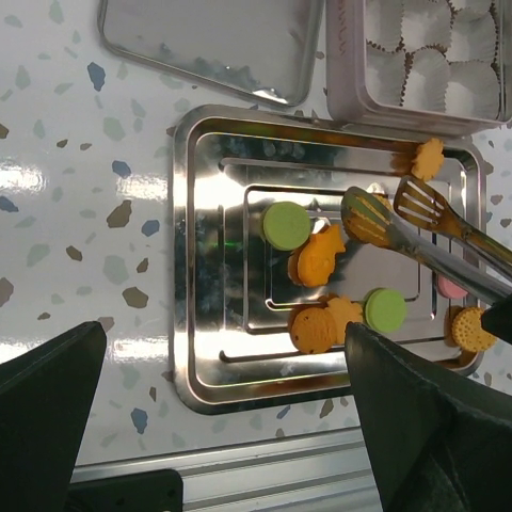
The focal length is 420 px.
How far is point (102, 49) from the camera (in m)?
0.32
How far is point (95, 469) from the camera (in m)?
0.32
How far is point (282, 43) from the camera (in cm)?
37.6
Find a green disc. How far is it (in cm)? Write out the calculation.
Position in the image: (285, 219)
Opposite edges: (286, 202), (286, 250)
Size in the image = 250 − 202 = 48 px
True size ≈ 4.3 cm
Depth = focal length × true size ÷ size in the image = 420 × 4.3 ÷ 48 = 37.6 cm
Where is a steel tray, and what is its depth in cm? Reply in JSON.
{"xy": [242, 160], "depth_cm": 36.3}
